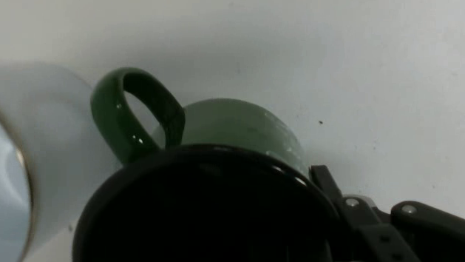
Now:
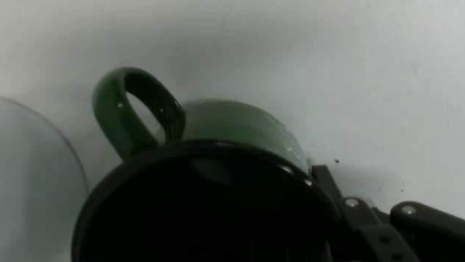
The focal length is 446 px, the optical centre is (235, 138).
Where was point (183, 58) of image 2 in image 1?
[198, 33]
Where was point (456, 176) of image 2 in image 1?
[419, 136]
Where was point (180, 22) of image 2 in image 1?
[196, 4]
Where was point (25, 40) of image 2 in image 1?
[73, 17]
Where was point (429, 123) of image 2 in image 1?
[396, 91]
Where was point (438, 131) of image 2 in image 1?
[404, 98]
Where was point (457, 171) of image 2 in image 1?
[420, 132]
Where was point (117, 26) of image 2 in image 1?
[147, 7]
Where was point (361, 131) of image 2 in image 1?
[341, 97]
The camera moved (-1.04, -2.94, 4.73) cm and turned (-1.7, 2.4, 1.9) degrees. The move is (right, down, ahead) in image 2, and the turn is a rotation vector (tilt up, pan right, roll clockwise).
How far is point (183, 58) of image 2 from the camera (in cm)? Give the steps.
Match in image 1: (198, 33)
Lens distortion: small
Corrected for the turn = (198, 33) rotated by (1.7, -2.4, -1.9) degrees = (175, 20)
Parallax in y = 20 - 58 = -38 px
Pixels from centre = 20 - 138 = -118 px
Depth = (focal length * move down - pixels from centre * move ahead) / parallax = (446 * (-2.94) - (-118) * 4.73) / (-38) = (-1311.24 - (-558.14)) / (-38) = -753.1 / (-38) = 19.8 cm
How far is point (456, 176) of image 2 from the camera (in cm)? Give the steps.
Match in image 1: (419, 136)
Lens distortion: small
Corrected for the turn = (419, 136) rotated by (1.7, -2.4, -1.9) degrees = (397, 117)
Parallax in x = 397 - 456 = -59 px
Pixels from centre = 397 - 235 = 162 px
Depth = (focal length * move right - pixels from centre * move ahead) / parallax = (446 * (-1.04) - 162 * 4.73) / (-59) = (-463.84 - 766.26) / (-59) = -1230.1 / (-59) = 20.8 cm
